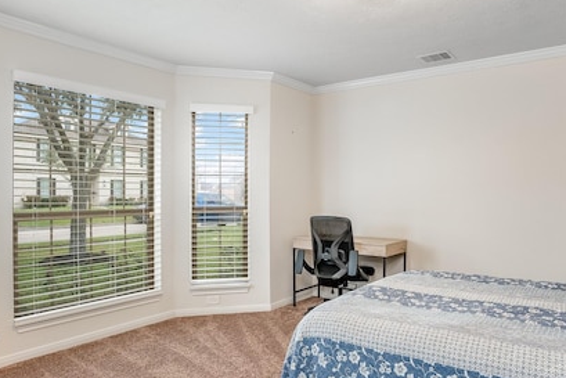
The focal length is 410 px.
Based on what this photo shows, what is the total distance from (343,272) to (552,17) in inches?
103

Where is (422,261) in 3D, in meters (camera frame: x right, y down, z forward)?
(1.45, 0.75, 4.12)

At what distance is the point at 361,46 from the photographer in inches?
141

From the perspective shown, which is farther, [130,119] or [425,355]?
[130,119]

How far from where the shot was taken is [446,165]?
4030mm

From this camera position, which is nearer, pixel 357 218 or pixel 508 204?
pixel 508 204

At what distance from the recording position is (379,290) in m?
2.31

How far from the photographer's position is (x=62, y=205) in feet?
11.7

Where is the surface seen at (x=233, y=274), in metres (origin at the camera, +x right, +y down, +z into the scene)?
(-0.51, 0.91, 4.39)

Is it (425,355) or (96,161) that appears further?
(96,161)

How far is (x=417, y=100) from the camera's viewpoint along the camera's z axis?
4.24 m

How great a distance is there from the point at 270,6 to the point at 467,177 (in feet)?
7.90

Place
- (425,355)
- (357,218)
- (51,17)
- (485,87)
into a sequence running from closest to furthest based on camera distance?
(425,355), (51,17), (485,87), (357,218)

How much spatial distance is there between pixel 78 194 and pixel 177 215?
37.1 inches

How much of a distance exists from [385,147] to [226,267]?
7.00ft

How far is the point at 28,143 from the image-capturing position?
341cm

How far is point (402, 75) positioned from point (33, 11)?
3.19m

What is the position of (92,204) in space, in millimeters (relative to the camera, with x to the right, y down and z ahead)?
(-1621, 140, 3744)

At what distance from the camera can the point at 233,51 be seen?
3.84 metres

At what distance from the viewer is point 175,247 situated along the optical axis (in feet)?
14.1

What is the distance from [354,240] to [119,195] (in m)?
2.28

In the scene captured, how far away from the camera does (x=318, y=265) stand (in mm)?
3980

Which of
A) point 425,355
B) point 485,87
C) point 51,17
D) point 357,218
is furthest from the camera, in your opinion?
point 357,218
